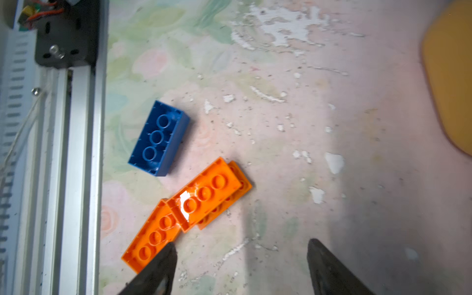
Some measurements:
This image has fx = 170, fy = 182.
As the wrist camera sees it, which direction, right or left, takes the gripper away from contact with the blue brick at (x=156, y=146)? -> Right.
Seen from the camera, to align the gripper with the blue brick at (x=156, y=146), should I move the blue brick at (x=156, y=146) right or left? -> Right.
